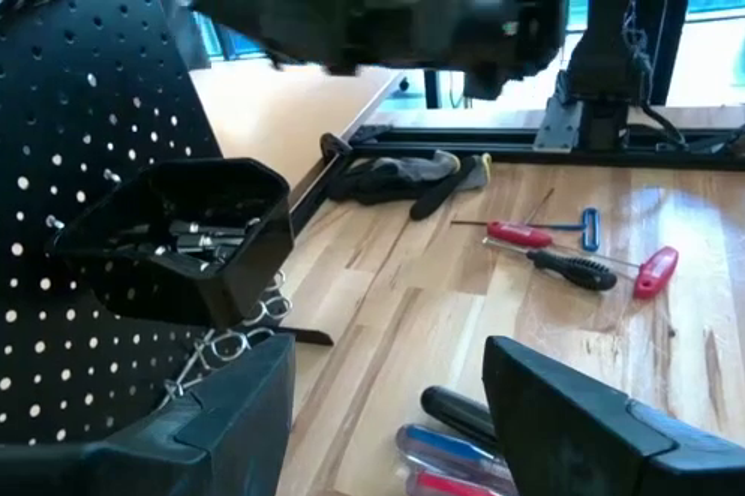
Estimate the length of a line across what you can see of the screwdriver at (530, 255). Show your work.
True size ~ 15.3 cm
Opposite edges: (485, 240), (614, 283)
Apparent size = sqrt((614 - 485)**2 + (283 - 240)**2) = 136 px
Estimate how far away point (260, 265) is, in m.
0.260
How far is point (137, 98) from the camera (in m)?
0.326
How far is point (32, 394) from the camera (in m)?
0.271
